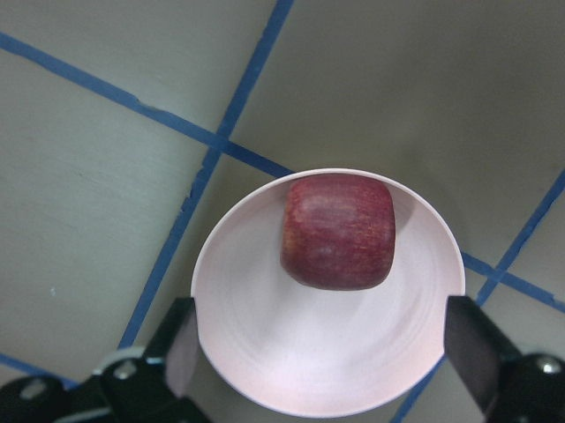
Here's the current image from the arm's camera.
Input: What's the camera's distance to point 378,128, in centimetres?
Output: Somewhere near 29.1 cm.
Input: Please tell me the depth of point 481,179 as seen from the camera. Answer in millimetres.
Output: The depth is 304 mm.
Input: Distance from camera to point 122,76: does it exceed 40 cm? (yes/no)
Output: no
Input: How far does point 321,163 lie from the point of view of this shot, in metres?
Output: 0.297 m from the camera.
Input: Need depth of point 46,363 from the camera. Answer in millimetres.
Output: 336 mm from the camera.
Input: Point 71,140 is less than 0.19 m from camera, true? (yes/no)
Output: no
